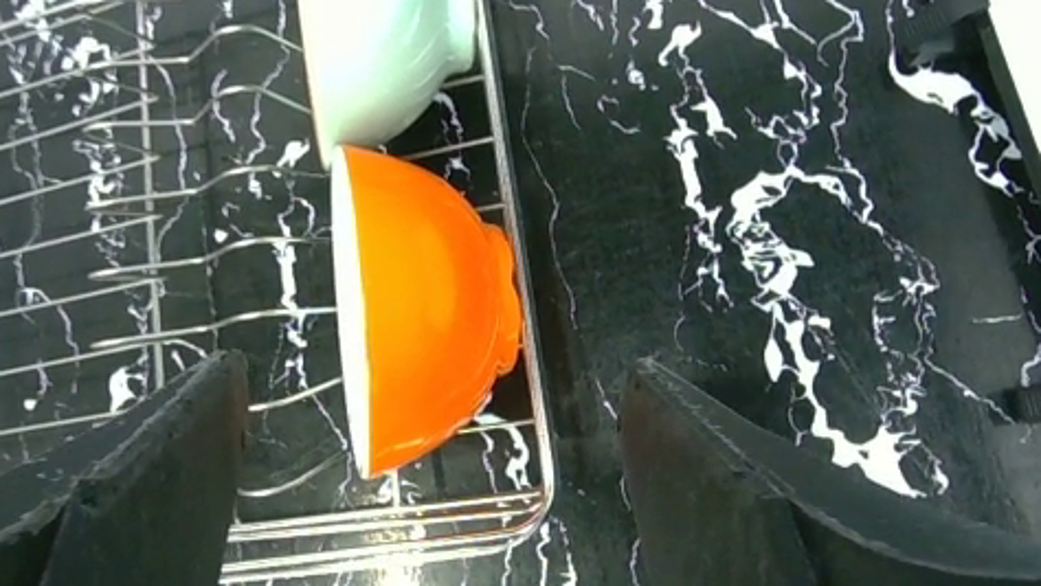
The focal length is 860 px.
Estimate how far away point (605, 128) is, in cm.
38.0
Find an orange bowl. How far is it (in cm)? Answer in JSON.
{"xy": [422, 271], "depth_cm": 26.8}
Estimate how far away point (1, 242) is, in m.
0.47
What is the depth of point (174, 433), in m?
0.11
